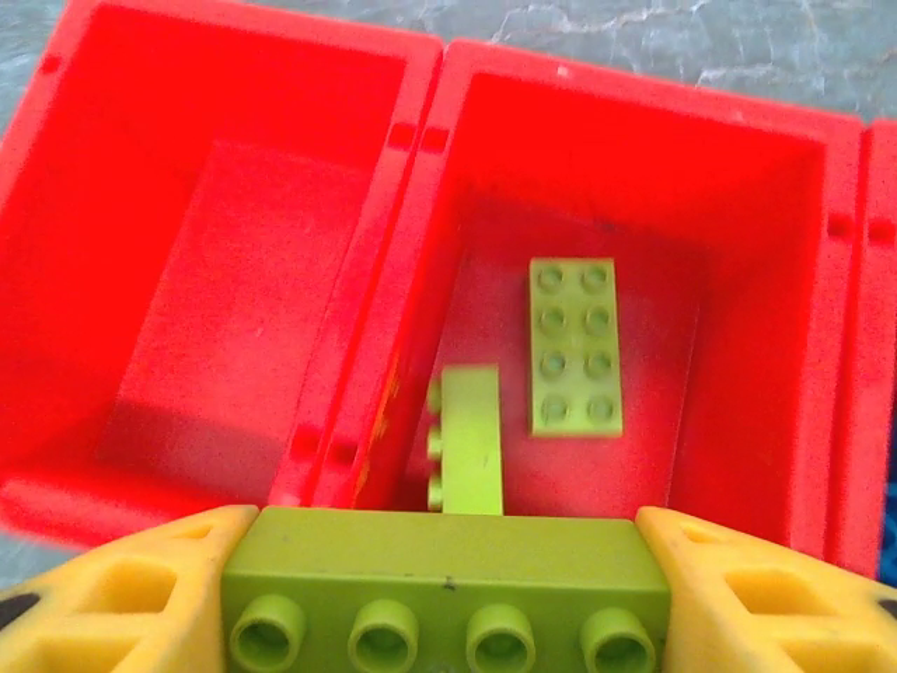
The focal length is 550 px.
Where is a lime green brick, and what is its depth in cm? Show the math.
Position in the image: (575, 344)
Edges: (576, 260), (576, 435)
Apparent span = 435 − 260 = 175 px
Physical span ≈ 6.4 cm
Distance from the camera = focal length × physical span ÷ apparent span = 550 × 6.4 ÷ 175 = 20.1 cm
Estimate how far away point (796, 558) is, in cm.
7.2
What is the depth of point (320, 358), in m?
0.142
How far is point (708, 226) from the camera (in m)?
0.198
